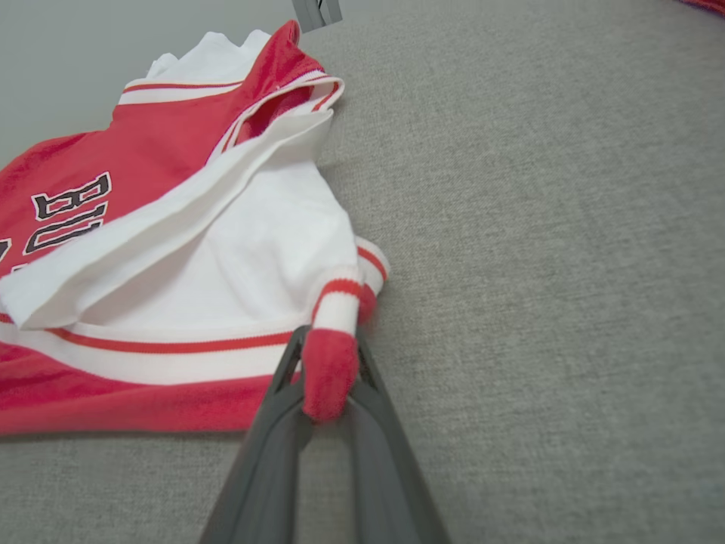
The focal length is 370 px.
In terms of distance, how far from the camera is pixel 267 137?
0.142m

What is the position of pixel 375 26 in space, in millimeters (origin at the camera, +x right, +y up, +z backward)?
(8, 177, -283)

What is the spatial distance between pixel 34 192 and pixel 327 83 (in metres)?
0.216

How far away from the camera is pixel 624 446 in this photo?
9.0cm

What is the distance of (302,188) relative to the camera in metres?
0.134

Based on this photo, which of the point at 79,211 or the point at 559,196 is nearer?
the point at 559,196

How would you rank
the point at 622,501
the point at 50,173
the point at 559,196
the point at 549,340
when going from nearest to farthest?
the point at 622,501 < the point at 549,340 < the point at 559,196 < the point at 50,173

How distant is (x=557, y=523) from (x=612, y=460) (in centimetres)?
2.0

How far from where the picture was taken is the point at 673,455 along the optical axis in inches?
3.43

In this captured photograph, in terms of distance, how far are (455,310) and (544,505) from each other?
0.178 ft

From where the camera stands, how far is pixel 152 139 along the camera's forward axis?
0.221m

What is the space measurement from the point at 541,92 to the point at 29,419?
9.59 inches

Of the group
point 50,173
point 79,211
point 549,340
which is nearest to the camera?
point 549,340

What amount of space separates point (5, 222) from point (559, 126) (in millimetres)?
320

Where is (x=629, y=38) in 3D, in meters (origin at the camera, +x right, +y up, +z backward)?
(0.121, 0.106, -0.186)

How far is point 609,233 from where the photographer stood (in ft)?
0.402

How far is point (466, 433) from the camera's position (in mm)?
98

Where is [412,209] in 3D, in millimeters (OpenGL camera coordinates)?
(18, 23, -144)

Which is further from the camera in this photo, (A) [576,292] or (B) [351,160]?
(B) [351,160]

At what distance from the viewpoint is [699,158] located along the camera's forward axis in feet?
0.439

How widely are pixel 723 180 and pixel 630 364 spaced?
7.3cm

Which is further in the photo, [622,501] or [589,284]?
[589,284]

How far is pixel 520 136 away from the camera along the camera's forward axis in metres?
0.157
